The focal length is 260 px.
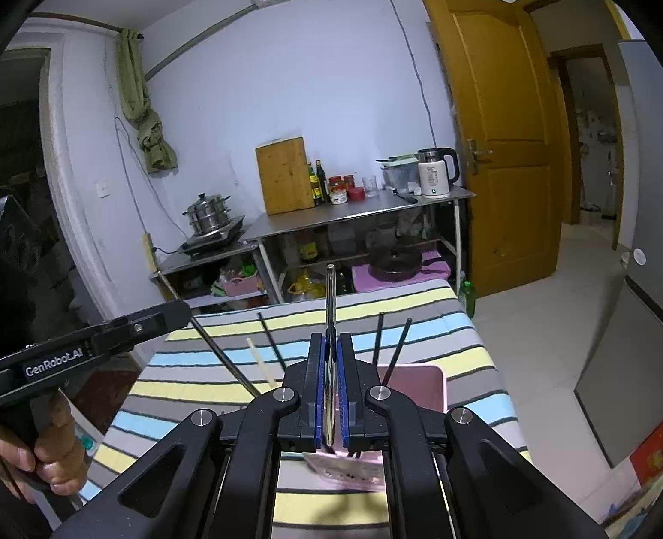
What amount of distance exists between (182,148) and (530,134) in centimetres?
221.0

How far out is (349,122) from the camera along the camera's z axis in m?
1.420

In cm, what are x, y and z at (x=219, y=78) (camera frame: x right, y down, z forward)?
(-71.4, -124.0, 126.6)

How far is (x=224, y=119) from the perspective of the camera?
54.92 inches

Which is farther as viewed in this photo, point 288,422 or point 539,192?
point 539,192

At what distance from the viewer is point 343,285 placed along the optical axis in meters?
1.702

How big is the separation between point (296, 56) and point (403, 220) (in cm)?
124.6

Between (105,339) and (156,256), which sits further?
(156,256)

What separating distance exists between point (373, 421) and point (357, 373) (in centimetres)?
2.2

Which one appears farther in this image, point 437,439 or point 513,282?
point 513,282

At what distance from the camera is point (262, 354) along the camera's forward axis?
0.516 meters

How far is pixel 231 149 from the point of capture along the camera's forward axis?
1486mm

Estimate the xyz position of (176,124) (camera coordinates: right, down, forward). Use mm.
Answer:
(-1050, -996, 1368)

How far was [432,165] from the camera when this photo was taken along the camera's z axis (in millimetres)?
1098

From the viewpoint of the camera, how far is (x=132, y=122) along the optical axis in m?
1.165

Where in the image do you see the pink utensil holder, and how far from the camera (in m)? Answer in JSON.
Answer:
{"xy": [420, 382], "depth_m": 0.249}

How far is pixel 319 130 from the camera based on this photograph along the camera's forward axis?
4.743 ft

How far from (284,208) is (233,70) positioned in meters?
1.019
